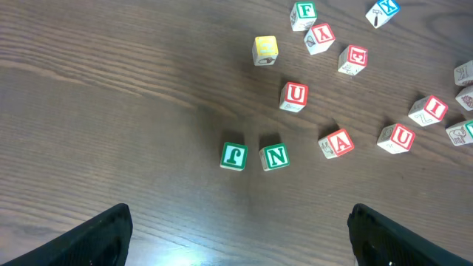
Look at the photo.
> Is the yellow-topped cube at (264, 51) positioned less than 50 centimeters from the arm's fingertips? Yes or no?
yes
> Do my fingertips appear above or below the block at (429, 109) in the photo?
below
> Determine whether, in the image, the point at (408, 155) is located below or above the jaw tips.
above
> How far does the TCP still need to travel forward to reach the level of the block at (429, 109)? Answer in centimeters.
25.4 centimeters
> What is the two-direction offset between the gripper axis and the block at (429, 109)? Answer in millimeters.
277 millimeters right; 48 millimeters down
